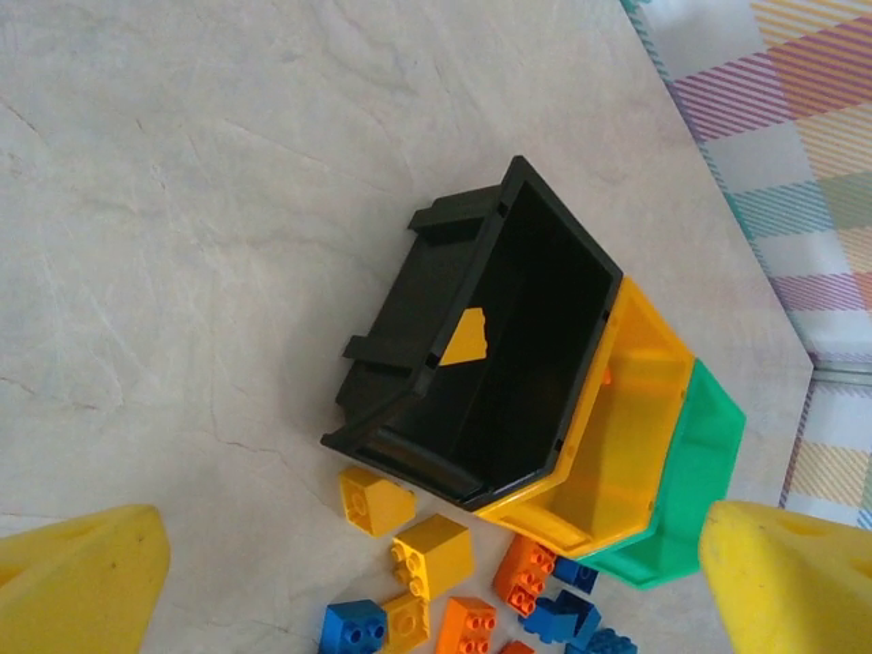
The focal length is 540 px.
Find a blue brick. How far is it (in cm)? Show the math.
Location: (356, 626)
Opposite edges: (322, 626), (386, 626)
Size in pixels = 386 − 322 = 64 px
True size ≈ 3.7 cm
Depth = focal length × true size / size in pixels = 540 × 3.7 / 64 = 31.2 cm
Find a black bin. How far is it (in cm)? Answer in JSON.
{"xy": [473, 429], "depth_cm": 36.1}
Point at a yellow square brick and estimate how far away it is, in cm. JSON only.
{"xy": [406, 612], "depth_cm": 33.8}
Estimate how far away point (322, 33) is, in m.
0.297
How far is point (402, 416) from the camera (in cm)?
33.9
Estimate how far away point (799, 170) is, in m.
0.575
